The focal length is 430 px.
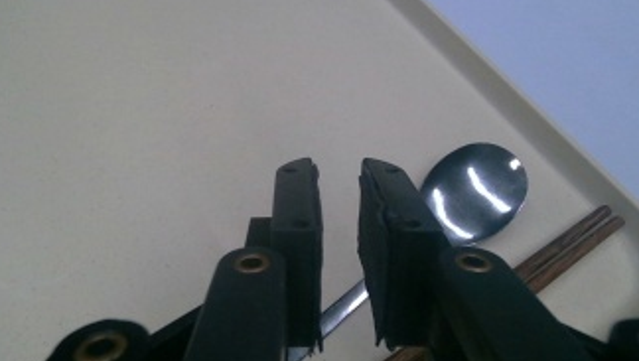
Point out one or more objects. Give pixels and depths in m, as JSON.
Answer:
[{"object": "handle", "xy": [338, 310], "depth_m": 0.154}, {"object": "chopsticks", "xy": [565, 247], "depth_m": 0.173}]

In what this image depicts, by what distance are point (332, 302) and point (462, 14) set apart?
7.35 inches

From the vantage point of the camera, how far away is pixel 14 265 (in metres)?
0.147

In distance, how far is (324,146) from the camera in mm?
189

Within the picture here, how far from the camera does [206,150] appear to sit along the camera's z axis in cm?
18.1

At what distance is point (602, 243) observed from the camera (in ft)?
0.598

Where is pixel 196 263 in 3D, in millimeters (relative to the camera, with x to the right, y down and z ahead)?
(-46, 30, 157)

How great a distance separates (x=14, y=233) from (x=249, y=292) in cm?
13.6

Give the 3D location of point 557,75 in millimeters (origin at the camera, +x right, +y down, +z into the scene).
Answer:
(128, -57, 235)

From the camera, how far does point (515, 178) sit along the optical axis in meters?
0.172

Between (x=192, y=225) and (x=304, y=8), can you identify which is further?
(x=304, y=8)

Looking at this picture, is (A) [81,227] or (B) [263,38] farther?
(B) [263,38]

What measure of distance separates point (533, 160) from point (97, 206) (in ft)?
0.619

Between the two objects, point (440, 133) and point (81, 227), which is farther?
point (440, 133)

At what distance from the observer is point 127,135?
0.589 feet

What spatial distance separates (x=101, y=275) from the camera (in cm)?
15.0

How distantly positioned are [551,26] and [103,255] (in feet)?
0.875

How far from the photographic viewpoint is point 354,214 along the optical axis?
0.175 m
